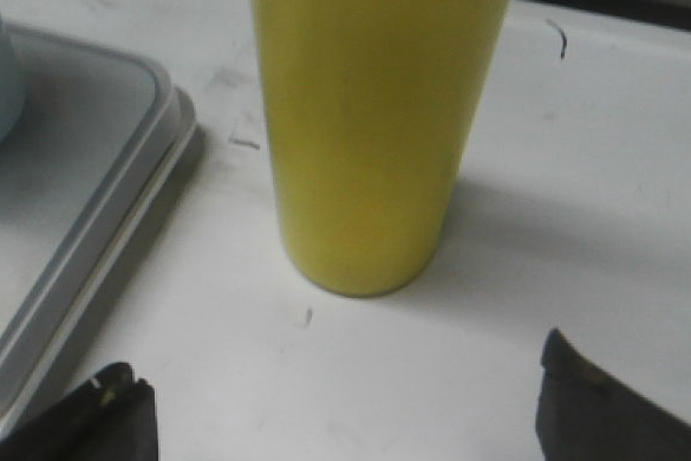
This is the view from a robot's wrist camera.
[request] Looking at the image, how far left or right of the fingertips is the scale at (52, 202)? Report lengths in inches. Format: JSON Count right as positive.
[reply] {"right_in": -3.8}
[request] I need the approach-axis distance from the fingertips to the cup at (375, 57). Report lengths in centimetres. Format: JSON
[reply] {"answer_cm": 3.3}
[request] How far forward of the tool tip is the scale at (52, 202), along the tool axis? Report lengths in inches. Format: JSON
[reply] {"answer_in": 3.4}
